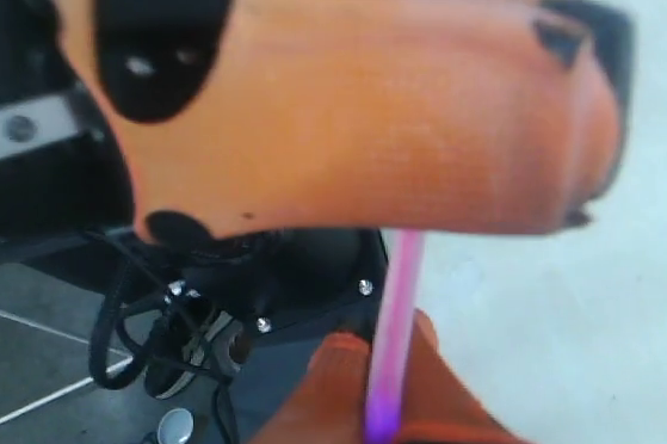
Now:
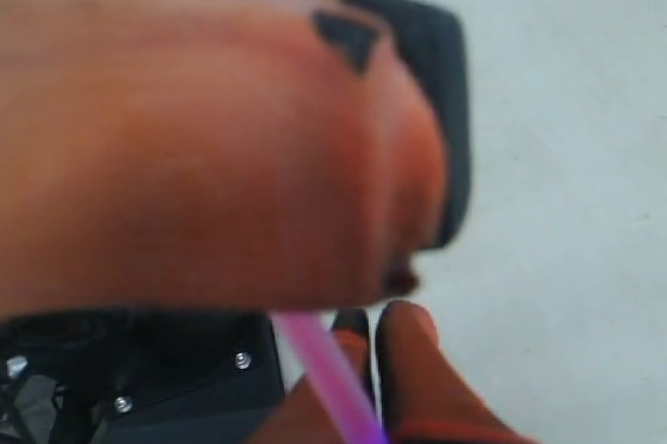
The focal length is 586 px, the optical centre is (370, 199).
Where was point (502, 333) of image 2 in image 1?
[640, 278]
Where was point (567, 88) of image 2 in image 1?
out of view
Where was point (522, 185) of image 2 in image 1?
[658, 137]
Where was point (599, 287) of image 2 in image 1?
out of view
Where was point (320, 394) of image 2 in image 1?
on the gripper
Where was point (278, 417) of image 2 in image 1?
on the gripper
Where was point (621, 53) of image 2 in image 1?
out of view
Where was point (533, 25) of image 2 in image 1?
out of view
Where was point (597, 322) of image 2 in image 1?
out of view
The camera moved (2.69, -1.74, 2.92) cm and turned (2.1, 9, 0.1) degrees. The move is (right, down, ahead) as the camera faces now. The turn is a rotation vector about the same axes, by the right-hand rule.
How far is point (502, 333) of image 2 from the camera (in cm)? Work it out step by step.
In image 1: (640, 278)
Lens distortion: small
Corrected for the turn = (640, 278) rotated by (-2.1, -9, -0.1) degrees = (536, 295)
Disparity in y = 295 − 333 = -38 px
Pixels from centre = 295 − 199 = 96 px
Depth = (focal length × move down − pixels from centre × move ahead) / disparity = (586 × (-1.74) − 96 × 2.92) / (-38) = (-1019.64 − 280.32) / (-38) = -1299.96 / (-38) = 34.2 cm
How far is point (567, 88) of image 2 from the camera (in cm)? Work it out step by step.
In image 1: out of view, so can't triangulate
Depth ≈ 44.0 cm
